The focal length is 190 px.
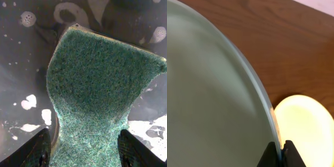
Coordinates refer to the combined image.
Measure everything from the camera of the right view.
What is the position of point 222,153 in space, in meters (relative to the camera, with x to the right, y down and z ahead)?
(-0.018, 0.046, 0.124)

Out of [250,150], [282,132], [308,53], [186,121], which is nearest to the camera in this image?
[250,150]

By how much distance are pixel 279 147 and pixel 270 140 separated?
21 mm

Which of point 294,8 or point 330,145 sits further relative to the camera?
point 294,8

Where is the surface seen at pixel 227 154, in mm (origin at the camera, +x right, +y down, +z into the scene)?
(-15, 46, 122)

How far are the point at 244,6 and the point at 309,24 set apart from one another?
0.718ft

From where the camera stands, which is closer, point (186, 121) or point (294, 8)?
point (186, 121)

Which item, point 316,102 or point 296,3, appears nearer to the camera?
point 316,102

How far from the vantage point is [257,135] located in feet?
0.350

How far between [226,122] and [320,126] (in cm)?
32.3

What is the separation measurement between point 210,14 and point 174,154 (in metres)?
0.307

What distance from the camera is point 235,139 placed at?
116 mm

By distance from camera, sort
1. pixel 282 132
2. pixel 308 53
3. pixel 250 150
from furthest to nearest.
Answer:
pixel 308 53
pixel 282 132
pixel 250 150

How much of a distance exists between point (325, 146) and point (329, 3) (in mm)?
469

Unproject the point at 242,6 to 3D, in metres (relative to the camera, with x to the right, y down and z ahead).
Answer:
(-0.017, -0.178, 0.441)

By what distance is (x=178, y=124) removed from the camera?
139 millimetres

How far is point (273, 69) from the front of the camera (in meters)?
0.403

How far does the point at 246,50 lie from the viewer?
0.390 m

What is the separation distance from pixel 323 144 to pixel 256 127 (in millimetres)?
322

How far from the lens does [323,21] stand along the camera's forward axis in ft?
1.979

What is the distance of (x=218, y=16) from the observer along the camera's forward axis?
39.4 centimetres

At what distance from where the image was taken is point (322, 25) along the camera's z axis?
588 millimetres

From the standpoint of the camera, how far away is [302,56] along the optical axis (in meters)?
0.470
